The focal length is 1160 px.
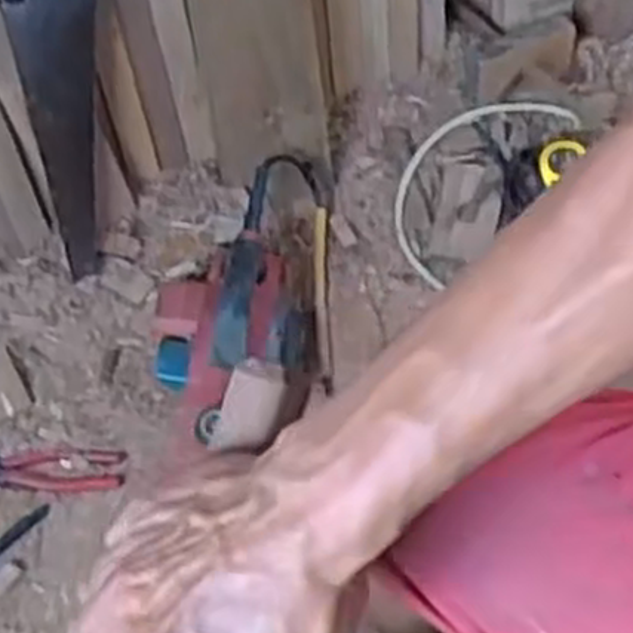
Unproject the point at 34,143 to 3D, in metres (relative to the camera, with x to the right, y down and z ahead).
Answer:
(-0.286, -0.176, 1.177)

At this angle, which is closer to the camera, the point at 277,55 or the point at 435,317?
the point at 435,317

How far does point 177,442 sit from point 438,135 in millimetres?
450

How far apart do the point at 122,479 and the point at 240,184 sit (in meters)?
0.357

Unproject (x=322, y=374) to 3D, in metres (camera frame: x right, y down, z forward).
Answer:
(0.006, 0.062, 1.250)

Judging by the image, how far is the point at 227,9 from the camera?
116.0 centimetres

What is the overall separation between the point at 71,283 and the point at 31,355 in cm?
9.2

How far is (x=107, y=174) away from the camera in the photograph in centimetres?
126.0

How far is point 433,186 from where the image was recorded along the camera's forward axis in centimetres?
130.7

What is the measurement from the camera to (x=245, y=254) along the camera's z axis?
1167mm

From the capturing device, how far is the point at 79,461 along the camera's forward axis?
119.7 centimetres

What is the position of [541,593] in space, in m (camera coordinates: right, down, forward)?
(0.091, 0.112, 0.472)

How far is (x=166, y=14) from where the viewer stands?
3.828 feet

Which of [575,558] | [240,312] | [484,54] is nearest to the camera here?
[575,558]

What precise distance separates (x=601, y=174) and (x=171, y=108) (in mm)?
955

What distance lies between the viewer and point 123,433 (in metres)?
1.217

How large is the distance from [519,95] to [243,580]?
1.009 meters

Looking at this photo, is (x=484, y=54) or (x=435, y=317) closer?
(x=435, y=317)

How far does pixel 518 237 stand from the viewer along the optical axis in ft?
1.264

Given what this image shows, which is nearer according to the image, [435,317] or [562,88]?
[435,317]

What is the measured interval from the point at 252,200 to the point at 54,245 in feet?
0.739

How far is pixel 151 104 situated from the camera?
4.085 ft

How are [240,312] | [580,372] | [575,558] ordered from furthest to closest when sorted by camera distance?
[240,312] → [575,558] → [580,372]
